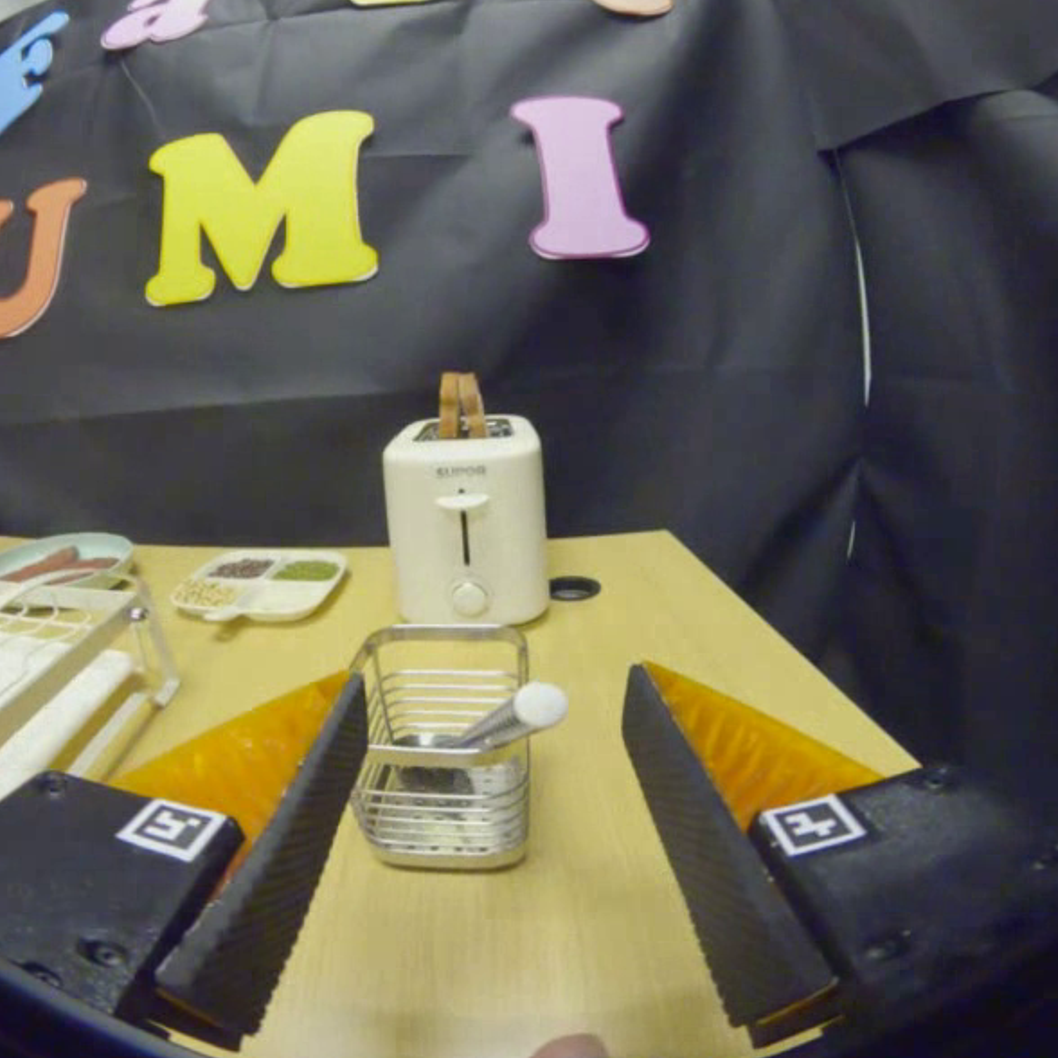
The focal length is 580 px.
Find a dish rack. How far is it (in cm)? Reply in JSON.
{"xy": [447, 826], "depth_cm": 18.4}
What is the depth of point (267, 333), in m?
0.737
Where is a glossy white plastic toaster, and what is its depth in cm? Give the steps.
Location: (461, 479)
Endpoints: (388, 527), (544, 517)
Apparent size = √((544 − 388)² + (527 − 517)²) = 156 px
Physical size ≈ 11.8 cm
Depth = focal length × physical size / apparent size = 580 × 11.8 / 156 = 43.9 cm
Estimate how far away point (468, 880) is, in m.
0.172
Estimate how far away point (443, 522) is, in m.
0.421
